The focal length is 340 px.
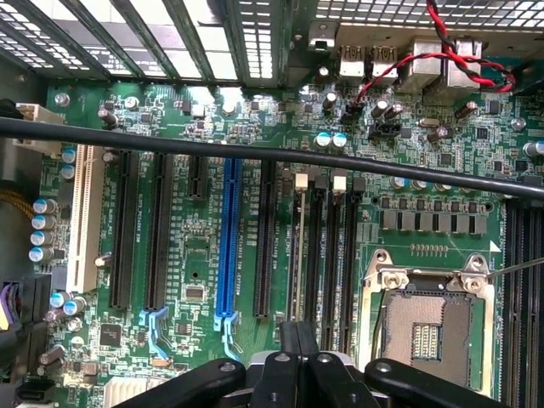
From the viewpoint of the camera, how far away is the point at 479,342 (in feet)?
0.626

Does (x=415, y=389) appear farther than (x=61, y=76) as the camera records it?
No

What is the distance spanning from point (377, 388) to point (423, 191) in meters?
0.132

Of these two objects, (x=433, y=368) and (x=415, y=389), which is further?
(x=433, y=368)

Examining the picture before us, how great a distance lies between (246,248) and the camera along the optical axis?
0.643 feet

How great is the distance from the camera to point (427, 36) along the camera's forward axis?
166 millimetres

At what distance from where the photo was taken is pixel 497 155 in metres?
0.195

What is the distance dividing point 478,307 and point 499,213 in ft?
0.183

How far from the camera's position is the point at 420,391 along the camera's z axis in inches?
3.36

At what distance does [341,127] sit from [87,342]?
19.5 centimetres

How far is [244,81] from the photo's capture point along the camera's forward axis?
191 mm

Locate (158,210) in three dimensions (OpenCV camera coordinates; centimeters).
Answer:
(-6.3, 0.1, 18.7)

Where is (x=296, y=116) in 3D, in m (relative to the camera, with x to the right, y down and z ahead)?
(0.015, -0.054, 0.198)

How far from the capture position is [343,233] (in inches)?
7.60

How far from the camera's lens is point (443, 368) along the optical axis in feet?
0.620

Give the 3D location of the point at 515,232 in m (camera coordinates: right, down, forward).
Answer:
(0.140, 0.014, 0.189)

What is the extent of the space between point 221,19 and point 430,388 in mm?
145

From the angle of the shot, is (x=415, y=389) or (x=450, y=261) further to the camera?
(x=450, y=261)

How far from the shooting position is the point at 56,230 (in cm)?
19.4

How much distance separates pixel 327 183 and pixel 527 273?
126mm

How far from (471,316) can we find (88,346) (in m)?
0.221
